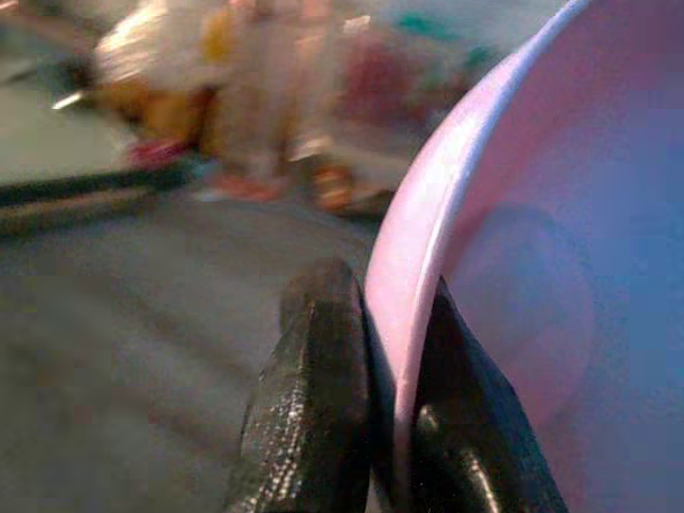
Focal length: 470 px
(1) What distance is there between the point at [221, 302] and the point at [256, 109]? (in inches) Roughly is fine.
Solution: around 8in
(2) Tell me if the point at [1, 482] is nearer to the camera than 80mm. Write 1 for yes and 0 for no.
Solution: 0
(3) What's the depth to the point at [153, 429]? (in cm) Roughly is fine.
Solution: around 20cm
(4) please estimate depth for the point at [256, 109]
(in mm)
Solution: around 426mm
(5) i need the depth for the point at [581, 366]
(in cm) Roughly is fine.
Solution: around 14cm
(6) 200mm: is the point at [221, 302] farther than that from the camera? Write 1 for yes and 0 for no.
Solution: 1
